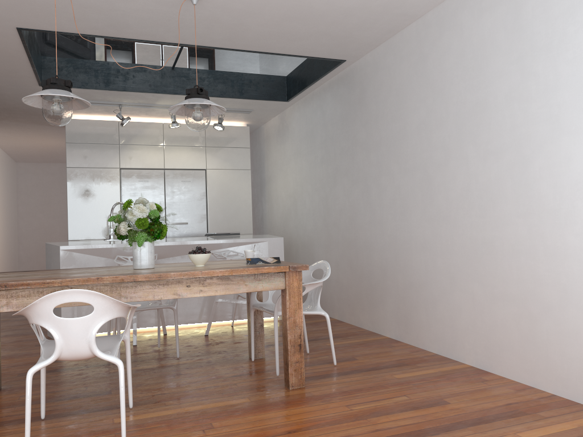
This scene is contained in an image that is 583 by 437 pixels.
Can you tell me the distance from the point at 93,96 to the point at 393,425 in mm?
4808

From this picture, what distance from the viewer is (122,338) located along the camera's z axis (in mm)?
2597

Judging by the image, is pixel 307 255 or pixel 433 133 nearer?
pixel 433 133

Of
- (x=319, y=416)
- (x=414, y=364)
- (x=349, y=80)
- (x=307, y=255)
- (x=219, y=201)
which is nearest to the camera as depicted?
(x=319, y=416)

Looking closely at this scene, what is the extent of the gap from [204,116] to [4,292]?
59.9 inches

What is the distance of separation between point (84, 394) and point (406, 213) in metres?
2.62

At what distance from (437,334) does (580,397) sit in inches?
46.1

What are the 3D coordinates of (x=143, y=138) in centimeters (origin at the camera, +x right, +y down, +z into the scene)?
(-196, -105, 666)

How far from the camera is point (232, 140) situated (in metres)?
7.09

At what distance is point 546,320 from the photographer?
2784 mm

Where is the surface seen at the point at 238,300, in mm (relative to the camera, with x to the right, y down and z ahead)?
(-489, 759, 4691)

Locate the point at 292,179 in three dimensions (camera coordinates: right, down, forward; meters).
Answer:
(0.01, -0.49, 6.36)

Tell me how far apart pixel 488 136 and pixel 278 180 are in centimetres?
394

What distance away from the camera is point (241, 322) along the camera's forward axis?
5.21 m

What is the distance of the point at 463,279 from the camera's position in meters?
3.41

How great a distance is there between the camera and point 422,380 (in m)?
3.08

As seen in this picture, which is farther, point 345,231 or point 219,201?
point 219,201

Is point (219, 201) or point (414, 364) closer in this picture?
point (414, 364)

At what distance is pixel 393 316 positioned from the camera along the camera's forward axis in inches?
167

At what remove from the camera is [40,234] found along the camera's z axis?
10330 millimetres

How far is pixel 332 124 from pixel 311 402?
319 centimetres

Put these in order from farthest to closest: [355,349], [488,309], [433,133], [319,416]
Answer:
[355,349] → [433,133] → [488,309] → [319,416]

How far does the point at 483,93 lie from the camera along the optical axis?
3.19 m
